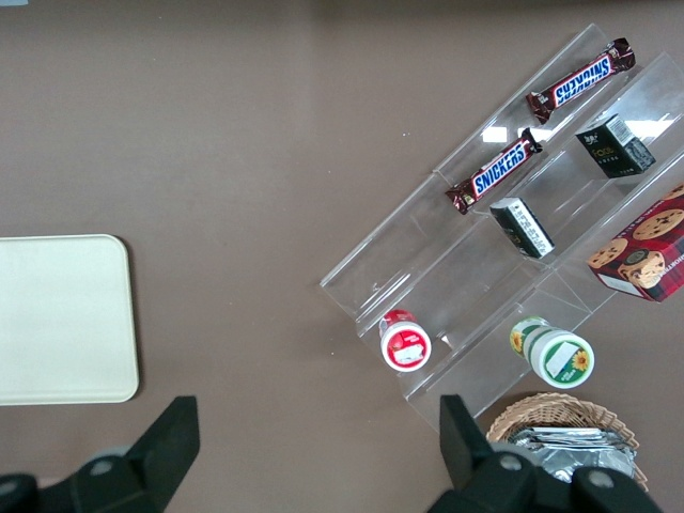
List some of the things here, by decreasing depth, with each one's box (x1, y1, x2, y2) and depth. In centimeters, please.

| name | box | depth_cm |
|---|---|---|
| wicker basket | [486, 393, 648, 492] | 62.5 |
| brown chocolate bar | [446, 128, 542, 214] | 52.8 |
| small black box | [489, 198, 555, 259] | 45.0 |
| white red-label bottle | [379, 310, 432, 372] | 42.5 |

